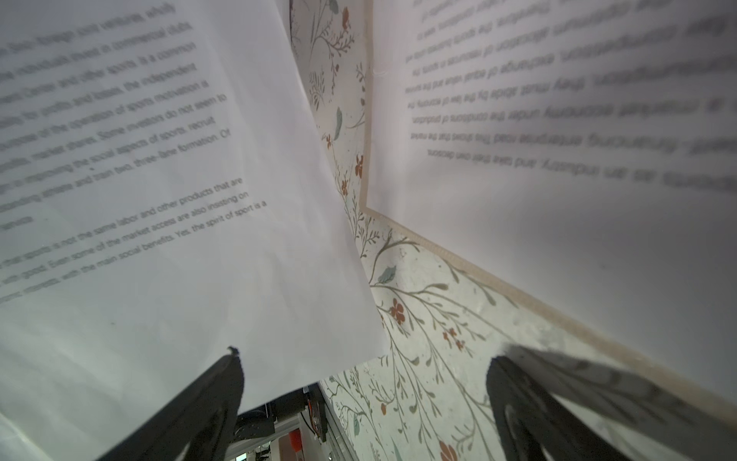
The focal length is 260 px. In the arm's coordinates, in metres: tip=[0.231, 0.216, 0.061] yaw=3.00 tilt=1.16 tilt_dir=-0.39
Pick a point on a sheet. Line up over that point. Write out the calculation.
Sheet: at (177, 247)
Where the gripper would land: (459, 336)
Offset right in the picture: about -0.068 m
Offset up in the picture: about 0.034 m
Picture right, in the arm's axes = (cos(yaw), sin(yaw)) = (cos(3.00), sin(3.00)) = (-0.990, 0.141)
Picture up, in the arm's axes = (-sin(yaw), cos(yaw)) = (-0.141, -0.990)
Move = offset right * picture right + offset up * picture up = -0.068 * (-0.990, 0.141) + 0.034 * (-0.141, -0.990) = (0.063, -0.043) m
Goal = tip + move = (0.231, 0.216) + (0.063, -0.043) = (0.294, 0.173) m
Distance to move = sqrt(0.063^2 + (-0.043)^2) = 0.076 m
Lined up to begin with (within 0.02 m)? 0.076 >= 0.02, so no
